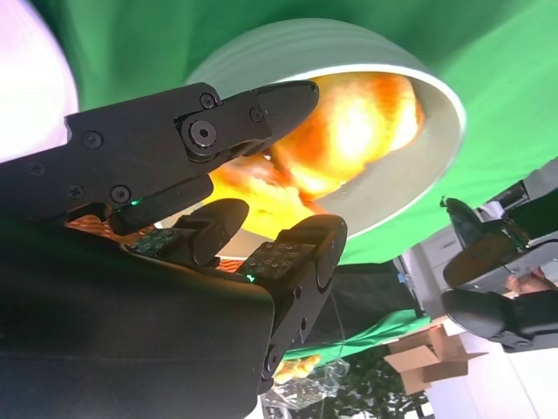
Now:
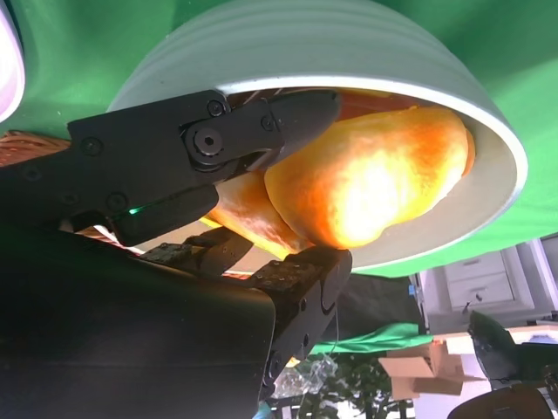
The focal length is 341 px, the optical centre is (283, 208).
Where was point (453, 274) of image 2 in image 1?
[435, 258]
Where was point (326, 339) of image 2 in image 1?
[332, 340]
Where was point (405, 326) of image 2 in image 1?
[403, 313]
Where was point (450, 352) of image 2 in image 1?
[449, 334]
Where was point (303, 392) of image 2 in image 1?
[322, 397]
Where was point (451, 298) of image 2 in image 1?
[437, 281]
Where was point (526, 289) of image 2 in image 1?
hidden
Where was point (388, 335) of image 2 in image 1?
[389, 324]
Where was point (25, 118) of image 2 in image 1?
hidden
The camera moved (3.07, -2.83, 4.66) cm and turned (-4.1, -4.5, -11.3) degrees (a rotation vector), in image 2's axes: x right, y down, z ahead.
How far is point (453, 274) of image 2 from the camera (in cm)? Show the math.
In image 1: (435, 258)
Lens distortion: small
Without the rotation = (435, 258) rotated by (4.1, 4.5, 11.3) degrees = (455, 267)
Disparity in y = 267 − 274 = -7 px, too small to triangulate
Depth ≈ 208.6 cm
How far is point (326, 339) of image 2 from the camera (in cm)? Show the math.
In image 1: (332, 340)
Lens distortion: small
Without the rotation = (332, 340) rotated by (4.1, 4.5, 11.3) degrees = (334, 324)
Disparity in y = 324 − 339 = -15 px
Pixels from centre = 324 − 208 = 116 px
Depth = (focal length × move down − pixels from centre × move ahead) ÷ disparity = (341 × (-2.83) − 116 × 4.66) ÷ (-15) = (-965.03 − 540.56) ÷ (-15) = -1505.59 ÷ (-15) = 100.4 cm
